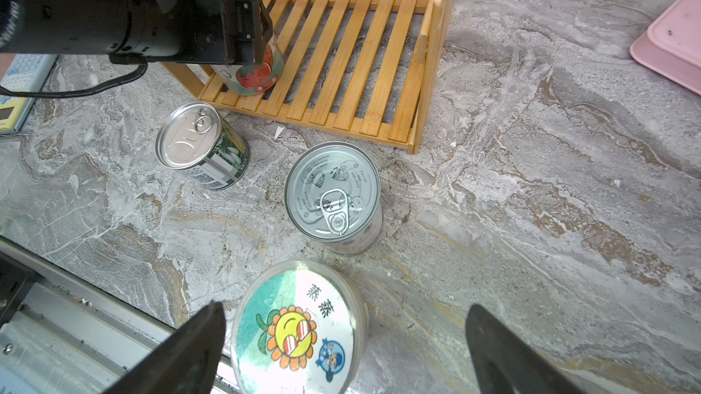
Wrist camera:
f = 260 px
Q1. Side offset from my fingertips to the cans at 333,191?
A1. Should be 10 mm to the left.

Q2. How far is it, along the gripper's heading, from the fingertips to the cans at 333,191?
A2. 108 mm ahead.

